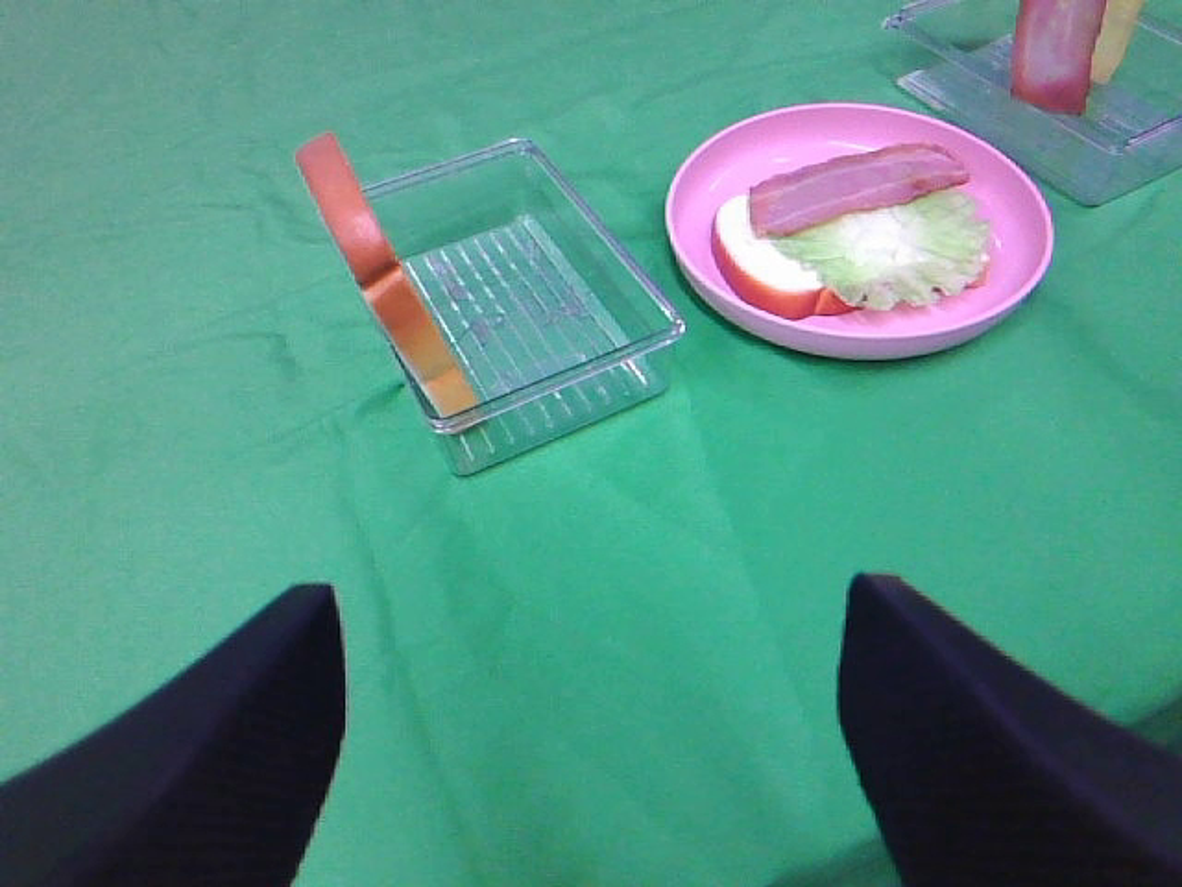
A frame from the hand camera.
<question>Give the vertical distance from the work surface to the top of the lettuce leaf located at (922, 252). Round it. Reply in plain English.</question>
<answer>Its top is 0.03 m up.</answer>
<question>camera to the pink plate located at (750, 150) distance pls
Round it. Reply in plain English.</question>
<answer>0.58 m or so.</answer>
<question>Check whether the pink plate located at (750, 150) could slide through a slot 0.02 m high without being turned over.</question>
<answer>no</answer>
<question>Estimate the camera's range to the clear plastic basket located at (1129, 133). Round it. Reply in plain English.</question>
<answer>0.60 m, roughly.</answer>
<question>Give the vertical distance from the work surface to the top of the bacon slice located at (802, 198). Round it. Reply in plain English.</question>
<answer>Its top is 0.04 m up.</answer>
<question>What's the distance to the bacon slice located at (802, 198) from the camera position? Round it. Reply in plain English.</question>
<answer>Depth: 0.52 m.</answer>
